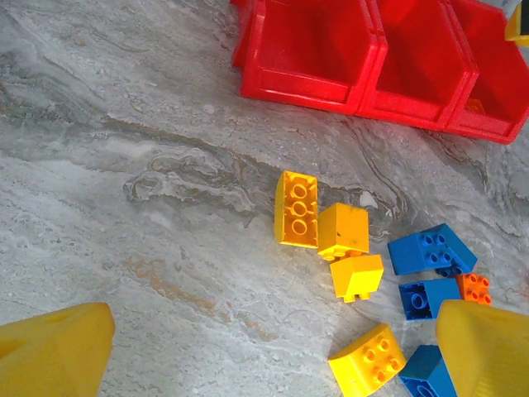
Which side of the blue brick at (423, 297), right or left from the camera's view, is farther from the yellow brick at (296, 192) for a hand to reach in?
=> right
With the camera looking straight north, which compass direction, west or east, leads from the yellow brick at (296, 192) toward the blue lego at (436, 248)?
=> east
